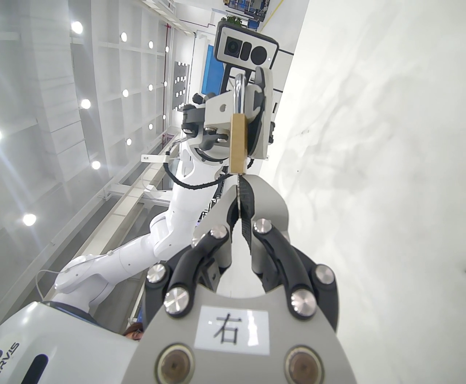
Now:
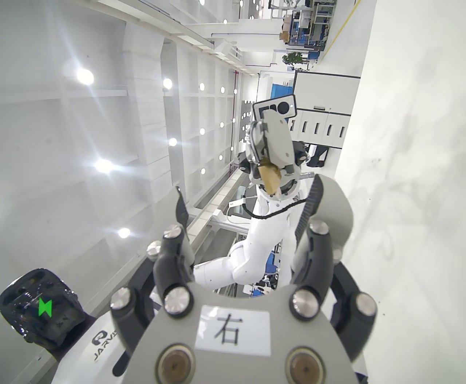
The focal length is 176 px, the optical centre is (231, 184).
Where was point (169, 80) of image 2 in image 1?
[78, 23]
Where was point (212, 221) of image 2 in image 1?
[144, 198]
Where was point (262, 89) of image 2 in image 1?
[198, 52]
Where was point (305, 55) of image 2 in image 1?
[245, 22]
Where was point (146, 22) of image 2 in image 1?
out of view
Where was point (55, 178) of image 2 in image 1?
out of view
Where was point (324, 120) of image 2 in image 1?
hidden
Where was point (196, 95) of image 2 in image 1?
[116, 46]
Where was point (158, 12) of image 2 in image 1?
out of view
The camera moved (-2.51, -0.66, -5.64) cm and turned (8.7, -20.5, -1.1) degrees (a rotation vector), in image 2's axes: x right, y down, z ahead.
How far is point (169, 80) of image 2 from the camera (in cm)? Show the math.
Match in image 1: (78, 23)
Lens distortion: too large to triangulate
Depth ≈ 442.5 cm
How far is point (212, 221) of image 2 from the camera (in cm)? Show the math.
Match in image 1: (144, 198)
Lens distortion: small
Corrected for the turn = (144, 198) rotated by (-8.7, 20.5, 1.1) degrees = (212, 222)
Disparity in y = 222 - 221 = 1 px, too small to triangulate
Depth ≈ 539.4 cm
